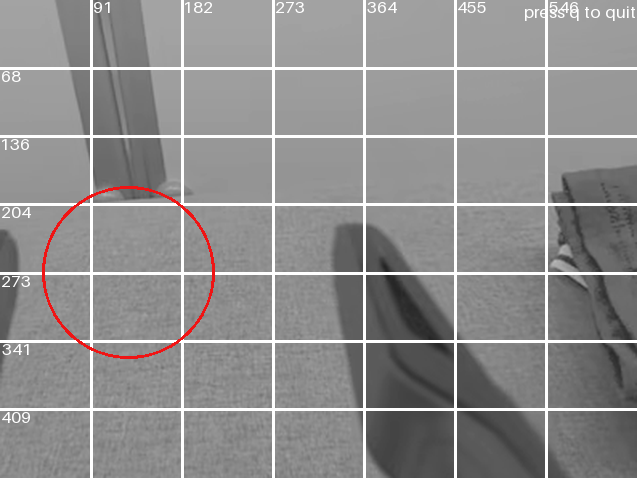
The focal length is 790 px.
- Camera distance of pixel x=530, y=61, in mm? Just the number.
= 747
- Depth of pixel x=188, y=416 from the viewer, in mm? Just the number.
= 298
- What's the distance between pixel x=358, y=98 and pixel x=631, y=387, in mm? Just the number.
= 526
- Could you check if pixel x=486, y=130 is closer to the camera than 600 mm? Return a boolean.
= False
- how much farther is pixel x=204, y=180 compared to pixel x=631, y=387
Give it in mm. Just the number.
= 529
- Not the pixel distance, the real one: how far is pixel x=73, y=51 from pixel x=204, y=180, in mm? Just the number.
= 182
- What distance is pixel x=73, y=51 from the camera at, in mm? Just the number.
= 712
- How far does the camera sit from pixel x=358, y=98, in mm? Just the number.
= 753
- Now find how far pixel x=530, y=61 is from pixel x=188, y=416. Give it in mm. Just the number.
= 553
